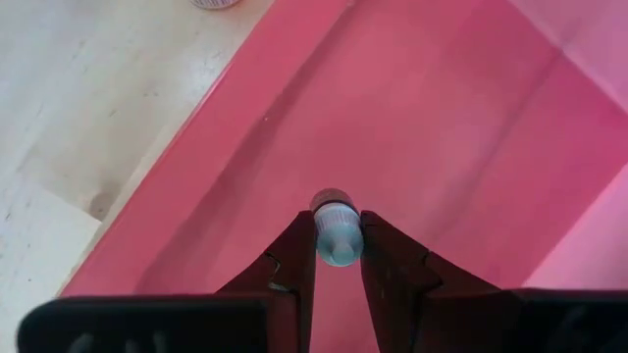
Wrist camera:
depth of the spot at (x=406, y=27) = 5.9 inches
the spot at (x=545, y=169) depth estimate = 6.5 inches
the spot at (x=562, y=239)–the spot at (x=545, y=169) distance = 1.6 inches
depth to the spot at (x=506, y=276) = 6.8 inches
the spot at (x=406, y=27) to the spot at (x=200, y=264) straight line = 6.0 inches
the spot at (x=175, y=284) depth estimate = 6.3 inches
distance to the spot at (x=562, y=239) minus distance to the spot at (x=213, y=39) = 1.1 inches
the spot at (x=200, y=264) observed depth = 6.3 inches
